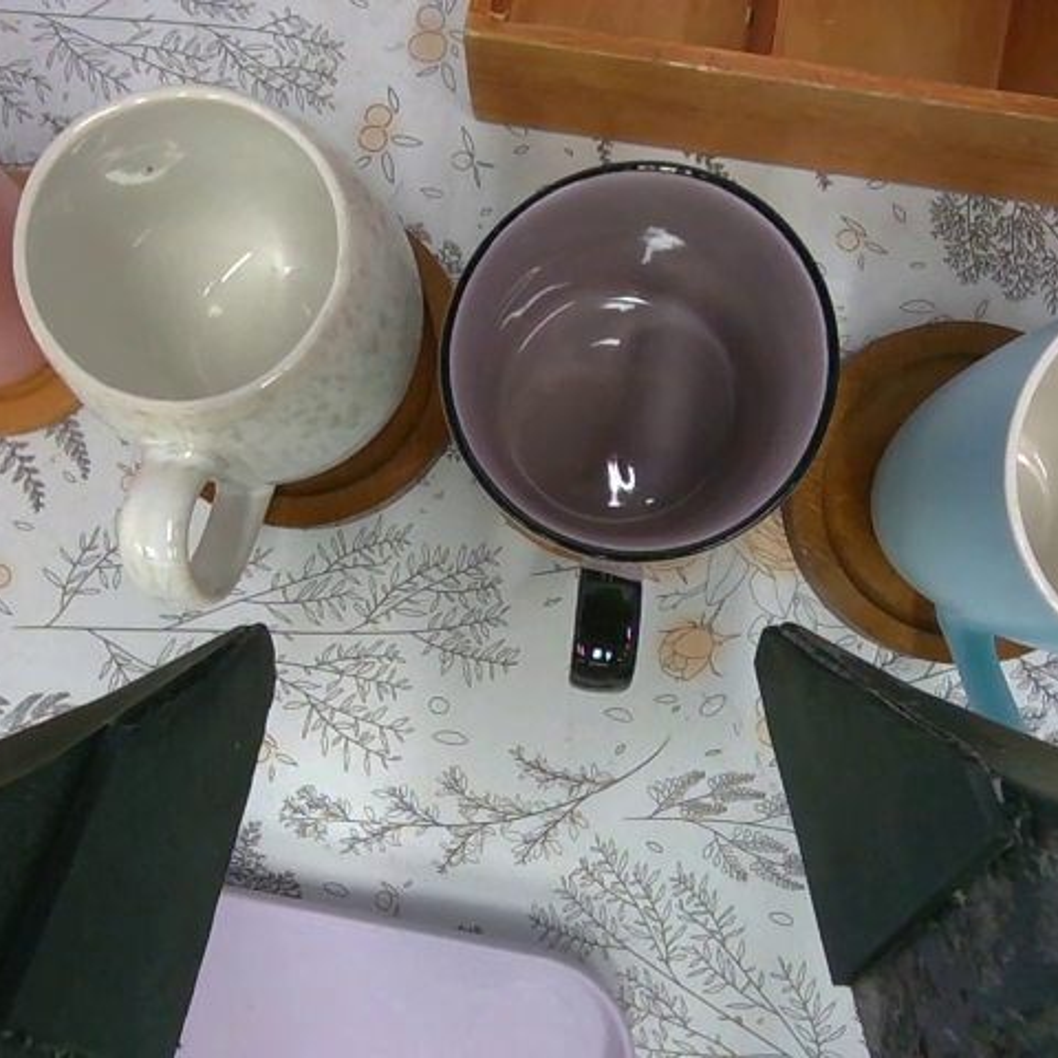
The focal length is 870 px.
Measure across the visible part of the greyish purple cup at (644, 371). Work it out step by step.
Real size ≈ 8.7 cm
Opposite edges: (555, 184), (724, 538)
Size in pixels = √((724 - 555)² + (538 - 184)²) = 392 px
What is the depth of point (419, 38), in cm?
29.1
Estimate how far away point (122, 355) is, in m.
0.22
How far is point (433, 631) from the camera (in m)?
0.28
